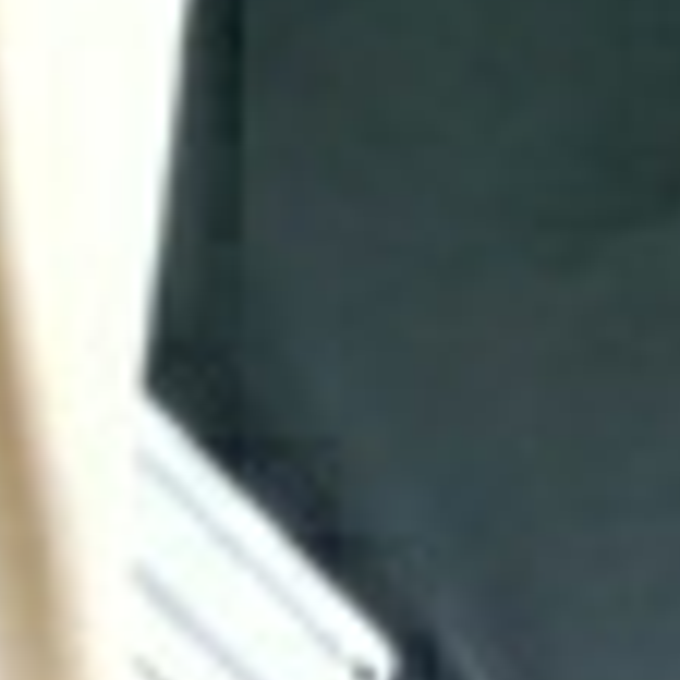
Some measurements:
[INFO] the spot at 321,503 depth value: 84.1 centimetres.
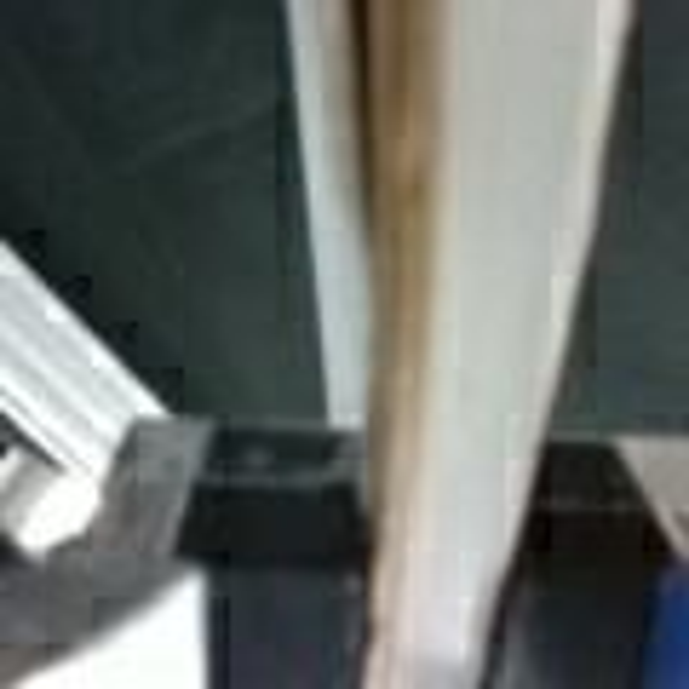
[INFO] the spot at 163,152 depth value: 57.2 centimetres.
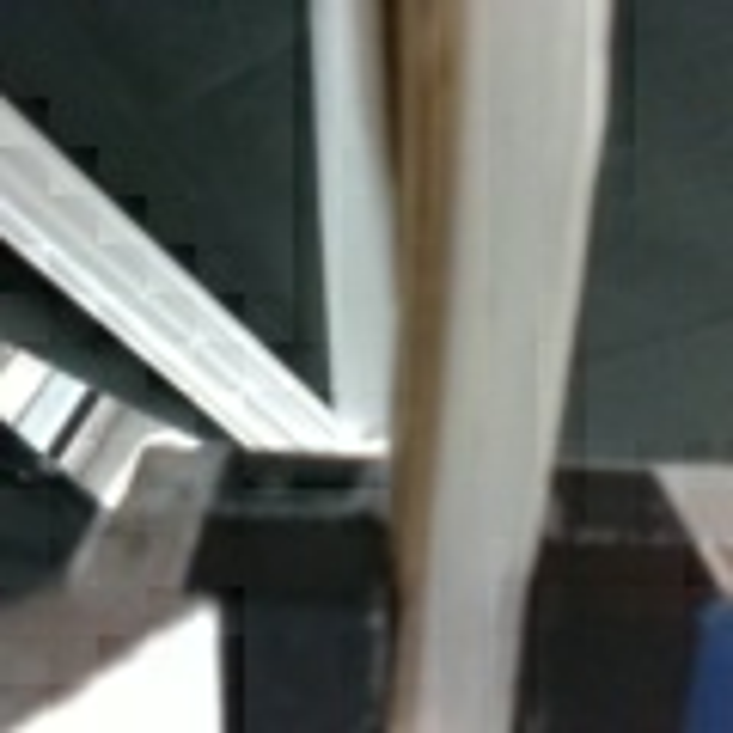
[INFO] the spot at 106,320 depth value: 53.4 centimetres.
